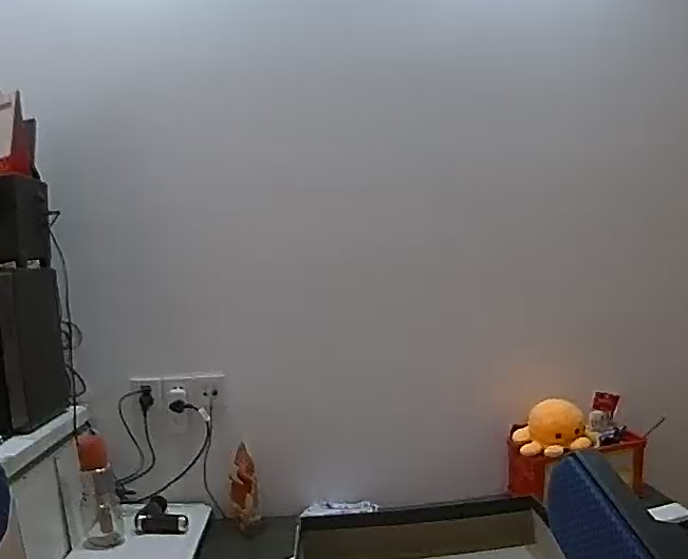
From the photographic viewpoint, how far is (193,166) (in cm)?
163.1

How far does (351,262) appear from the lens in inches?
65.41

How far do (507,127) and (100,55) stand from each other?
3.680 feet

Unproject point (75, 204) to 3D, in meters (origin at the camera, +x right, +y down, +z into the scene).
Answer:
(-0.704, -0.198, 1.609)

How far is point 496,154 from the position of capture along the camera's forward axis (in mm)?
1689

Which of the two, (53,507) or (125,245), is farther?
(125,245)

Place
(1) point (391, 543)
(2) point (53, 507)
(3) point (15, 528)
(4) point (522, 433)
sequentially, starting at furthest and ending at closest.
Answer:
1. (4) point (522, 433)
2. (2) point (53, 507)
3. (3) point (15, 528)
4. (1) point (391, 543)

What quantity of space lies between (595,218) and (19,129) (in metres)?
1.517

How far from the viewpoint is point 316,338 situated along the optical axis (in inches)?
65.22

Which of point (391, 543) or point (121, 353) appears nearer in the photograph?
point (391, 543)

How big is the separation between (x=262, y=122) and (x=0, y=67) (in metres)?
0.782

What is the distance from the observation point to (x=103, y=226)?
161.4cm

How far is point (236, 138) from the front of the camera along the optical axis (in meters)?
1.639

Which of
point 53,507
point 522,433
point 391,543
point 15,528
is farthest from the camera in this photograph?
point 522,433

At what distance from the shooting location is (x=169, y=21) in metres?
1.626

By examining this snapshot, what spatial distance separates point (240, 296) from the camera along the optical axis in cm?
164.2

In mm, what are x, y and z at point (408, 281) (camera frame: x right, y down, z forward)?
(166, 6, 1673)

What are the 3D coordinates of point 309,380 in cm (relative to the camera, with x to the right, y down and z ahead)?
(-8.7, 26.0, 165.6)

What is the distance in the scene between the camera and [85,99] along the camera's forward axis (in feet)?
5.281

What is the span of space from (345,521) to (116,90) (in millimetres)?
1339

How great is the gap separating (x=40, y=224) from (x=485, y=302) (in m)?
1.145

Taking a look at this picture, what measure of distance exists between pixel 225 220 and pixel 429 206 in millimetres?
526
